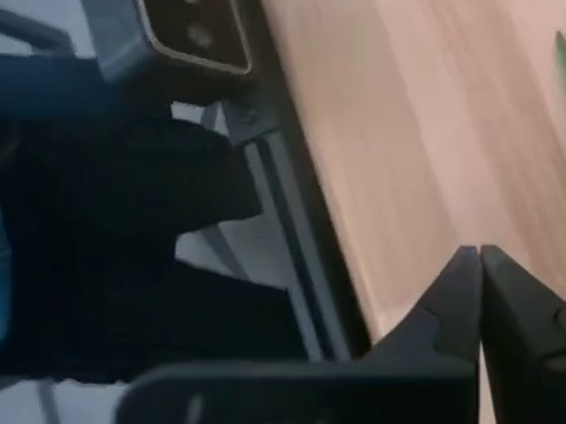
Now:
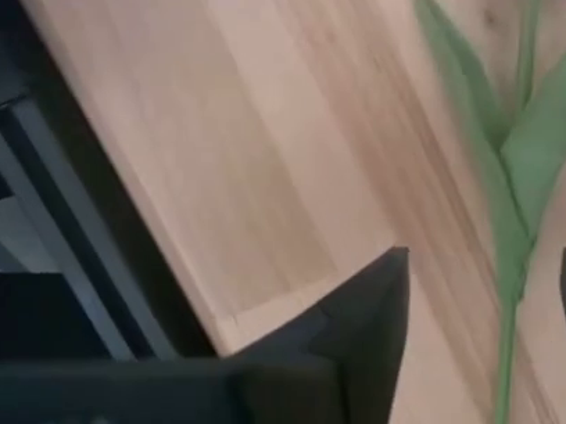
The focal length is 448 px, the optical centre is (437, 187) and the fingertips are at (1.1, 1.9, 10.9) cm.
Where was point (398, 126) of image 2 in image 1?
[537, 161]
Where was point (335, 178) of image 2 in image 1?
[481, 204]
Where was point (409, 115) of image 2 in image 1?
[547, 151]
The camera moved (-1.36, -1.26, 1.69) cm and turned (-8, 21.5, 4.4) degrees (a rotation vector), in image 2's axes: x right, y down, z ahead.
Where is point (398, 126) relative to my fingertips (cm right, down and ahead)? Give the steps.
Same point in image 1: (537, 161)
Lens distortion: small
Without the rotation = (537, 161) rotated by (8, -21.5, -4.4) degrees = (362, 96)
Shift in x = 362 - 398 = -36 px
Pixels from centre = 362 - 437 = -75 px
Depth = (focal length · move right - pixels from centre · move ahead) / shift = (448 · (-1.36) - (-75) · 1.69) / (-36) = (-609.28 - (-126.75)) / (-36) = -482.53 / (-36) = 13.4 cm
Right of the camera = (x - centre x) · depth / focal length = (398 - 437) · 13.4 / 448 = -1.2 cm
Down from the camera = (y - centre y) · depth / focal length = (126 - 187) · 13.4 / 448 = -1.8 cm
From the fingertips = (right, down, depth) - fingertips = (-1.2, -1.8, 13.4) - (1.1, 1.9, 10.9) = (-2.3, -3.7, 2.5) cm
Between the fingers? no
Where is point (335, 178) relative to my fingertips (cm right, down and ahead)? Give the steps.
Same point in image 1: (481, 204)
Lens distortion: small
Without the rotation = (481, 204) rotated by (8, -21.5, -4.4) degrees = (308, 143)
Shift in y = 143 - 178 = -35 px
Pixels from centre = 143 - 187 = -44 px
Depth = (focal length · move down - pixels from centre · move ahead) / shift = (448 · (-1.26) - (-44) · 1.69) / (-35) = (-564.48 - (-74.36)) / (-35) = -490.12 / (-35) = 14.0 cm
Right of the camera = (x - centre x) · depth / focal length = (335 - 437) · 14.0 / 448 = -3.2 cm
Down from the camera = (y - centre y) · depth / focal length = (178 - 187) · 14.0 / 448 = -0.3 cm
From the fingertips = (right, down, depth) - fingertips = (-3.2, -0.3, 14.0) - (1.1, 1.9, 10.9) = (-4.3, -2.2, 3.1) cm
Between the fingers? no
